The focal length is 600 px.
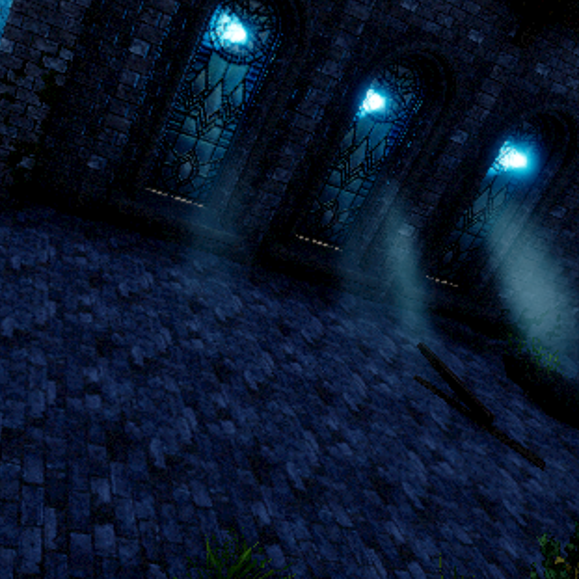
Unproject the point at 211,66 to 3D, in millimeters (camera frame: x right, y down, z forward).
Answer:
(-1288, -3699, 9389)

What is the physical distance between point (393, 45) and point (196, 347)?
602 centimetres

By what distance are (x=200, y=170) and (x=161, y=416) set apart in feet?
17.6

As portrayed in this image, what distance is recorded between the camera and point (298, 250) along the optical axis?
11.1m

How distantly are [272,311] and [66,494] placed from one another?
5.40 m

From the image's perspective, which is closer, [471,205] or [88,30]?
[88,30]

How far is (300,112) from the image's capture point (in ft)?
32.5

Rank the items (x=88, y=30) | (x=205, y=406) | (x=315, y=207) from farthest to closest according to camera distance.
(x=315, y=207) → (x=88, y=30) → (x=205, y=406)

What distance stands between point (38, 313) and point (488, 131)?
8.74 m

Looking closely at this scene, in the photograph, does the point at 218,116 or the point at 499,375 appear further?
the point at 499,375

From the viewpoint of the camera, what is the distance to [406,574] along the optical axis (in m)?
6.01

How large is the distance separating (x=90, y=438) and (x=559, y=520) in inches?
232

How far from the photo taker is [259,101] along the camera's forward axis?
990 centimetres

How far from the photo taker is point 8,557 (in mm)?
4020

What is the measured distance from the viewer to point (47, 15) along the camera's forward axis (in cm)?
734

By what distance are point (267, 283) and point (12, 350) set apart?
18.1ft

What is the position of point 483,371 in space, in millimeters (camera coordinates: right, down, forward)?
(3332, 1365, 11810)

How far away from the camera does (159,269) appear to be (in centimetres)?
914

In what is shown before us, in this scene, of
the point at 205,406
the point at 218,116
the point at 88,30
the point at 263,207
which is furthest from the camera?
the point at 263,207

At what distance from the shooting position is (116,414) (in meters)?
5.79

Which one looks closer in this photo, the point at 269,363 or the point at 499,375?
the point at 269,363

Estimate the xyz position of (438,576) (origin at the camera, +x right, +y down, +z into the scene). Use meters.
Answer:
(1.28, 2.57, 6.22)

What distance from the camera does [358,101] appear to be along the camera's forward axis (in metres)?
9.94
